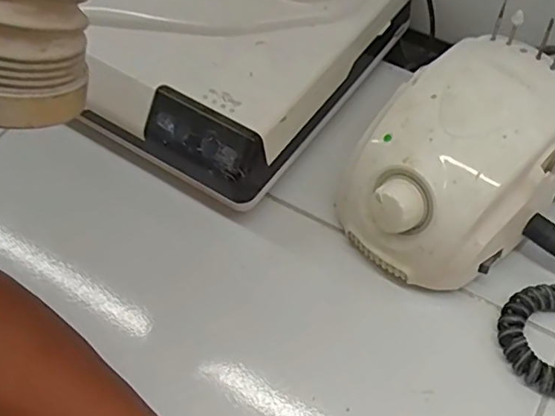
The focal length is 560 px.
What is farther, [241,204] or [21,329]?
[241,204]

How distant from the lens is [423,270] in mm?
310

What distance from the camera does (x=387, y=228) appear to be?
29.5 cm

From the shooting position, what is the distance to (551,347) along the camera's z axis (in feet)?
0.99

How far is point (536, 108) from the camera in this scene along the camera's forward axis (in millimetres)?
296

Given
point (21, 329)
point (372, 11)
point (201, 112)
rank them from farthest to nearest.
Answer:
point (372, 11)
point (201, 112)
point (21, 329)

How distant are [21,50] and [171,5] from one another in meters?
0.20

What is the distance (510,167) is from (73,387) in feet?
0.79

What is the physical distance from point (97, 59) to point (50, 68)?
0.12 metres

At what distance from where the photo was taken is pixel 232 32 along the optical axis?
0.36 meters

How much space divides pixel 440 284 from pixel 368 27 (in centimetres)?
17.4

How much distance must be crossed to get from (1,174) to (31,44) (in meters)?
0.22

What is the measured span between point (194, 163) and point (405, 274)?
0.458 feet

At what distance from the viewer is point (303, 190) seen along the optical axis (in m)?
0.39

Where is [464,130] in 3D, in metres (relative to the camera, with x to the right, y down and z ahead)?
(0.102, -0.042, 0.295)

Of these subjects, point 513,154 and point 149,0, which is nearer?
point 513,154

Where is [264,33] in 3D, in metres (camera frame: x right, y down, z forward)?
(-0.006, -0.109, 0.361)

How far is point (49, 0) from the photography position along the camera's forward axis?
20.6 centimetres

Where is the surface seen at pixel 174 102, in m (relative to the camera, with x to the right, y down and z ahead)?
(-0.058, -0.061, 0.339)

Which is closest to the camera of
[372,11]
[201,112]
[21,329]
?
[21,329]

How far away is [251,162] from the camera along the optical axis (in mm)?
327

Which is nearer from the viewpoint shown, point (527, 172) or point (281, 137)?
point (527, 172)

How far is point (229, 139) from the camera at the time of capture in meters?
0.32
